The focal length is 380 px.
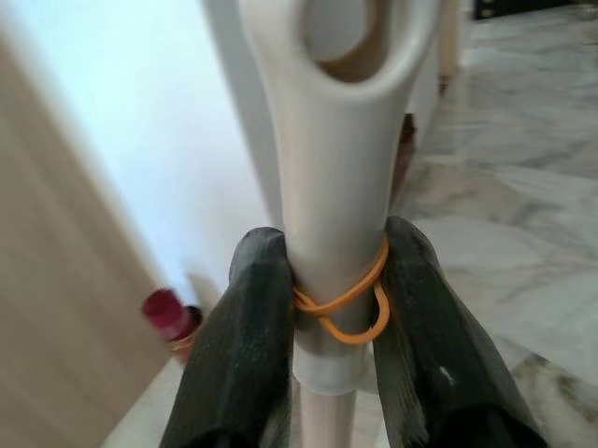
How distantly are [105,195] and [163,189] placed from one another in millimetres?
191

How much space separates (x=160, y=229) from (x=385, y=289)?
804 millimetres

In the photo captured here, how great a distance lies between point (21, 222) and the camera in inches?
29.58

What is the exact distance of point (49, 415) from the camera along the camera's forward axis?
0.81 metres

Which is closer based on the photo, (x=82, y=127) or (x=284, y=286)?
(x=284, y=286)

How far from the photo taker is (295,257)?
0.247 feet

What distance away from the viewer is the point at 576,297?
947 millimetres

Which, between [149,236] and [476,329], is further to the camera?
[149,236]

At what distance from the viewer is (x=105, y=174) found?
792 mm

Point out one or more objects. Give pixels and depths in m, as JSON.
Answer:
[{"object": "broom handle", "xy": [336, 168], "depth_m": 0.063}]

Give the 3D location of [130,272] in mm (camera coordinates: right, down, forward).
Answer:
(-416, 123, 933)

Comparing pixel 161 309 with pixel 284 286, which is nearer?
pixel 284 286

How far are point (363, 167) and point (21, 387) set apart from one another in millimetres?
966

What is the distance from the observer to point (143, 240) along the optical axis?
871 mm

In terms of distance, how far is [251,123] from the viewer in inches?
21.77

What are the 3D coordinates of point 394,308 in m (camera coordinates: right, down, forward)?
(0.016, 0.015, 0.065)

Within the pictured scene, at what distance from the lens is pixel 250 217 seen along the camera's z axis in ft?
2.18

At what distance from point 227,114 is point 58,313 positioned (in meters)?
0.59
